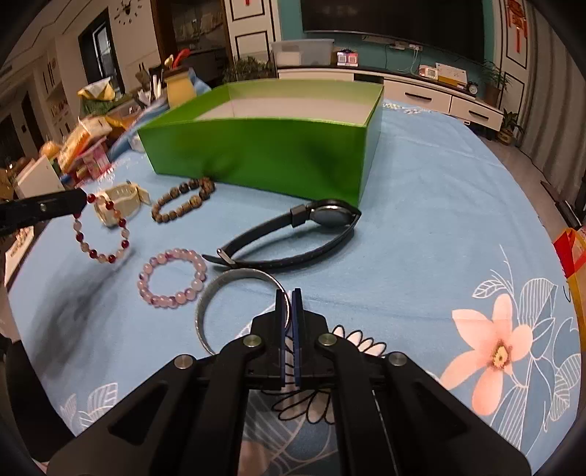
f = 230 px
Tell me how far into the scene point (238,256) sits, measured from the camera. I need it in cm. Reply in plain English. Point (238,256) lies at roughly 16.3 cm from the camera.
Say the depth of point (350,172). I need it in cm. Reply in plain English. In this image, the depth of point (350,172) is roughly 15.8 cm.
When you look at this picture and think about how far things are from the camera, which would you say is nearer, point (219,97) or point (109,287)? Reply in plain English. Measured from the camera, the closer of point (219,97) and point (109,287) is point (109,287).
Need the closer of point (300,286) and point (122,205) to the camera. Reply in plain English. Of point (300,286) and point (122,205), the one in front from the camera's view is point (300,286).
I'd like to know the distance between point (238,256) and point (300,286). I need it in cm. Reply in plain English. Measured point to point, point (238,256) and point (300,286) are 5.2 cm apart.
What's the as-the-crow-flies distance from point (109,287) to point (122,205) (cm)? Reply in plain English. The vector from point (109,287) to point (122,205) has a length of 9.5 cm.
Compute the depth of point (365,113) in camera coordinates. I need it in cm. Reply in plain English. From the viewpoint of this photo, point (365,113) is 28.8 cm away.
